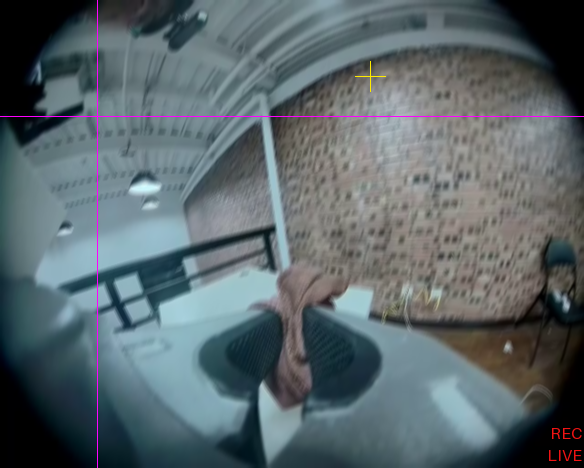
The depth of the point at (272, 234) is 167.7cm.
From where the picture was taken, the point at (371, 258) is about 102.9cm away.
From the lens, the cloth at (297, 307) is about 9.9cm away.
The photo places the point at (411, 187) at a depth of 74.7cm.
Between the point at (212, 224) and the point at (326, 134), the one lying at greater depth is the point at (212, 224).
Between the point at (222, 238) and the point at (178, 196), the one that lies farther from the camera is the point at (178, 196).
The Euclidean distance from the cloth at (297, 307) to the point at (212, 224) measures 335.3cm.
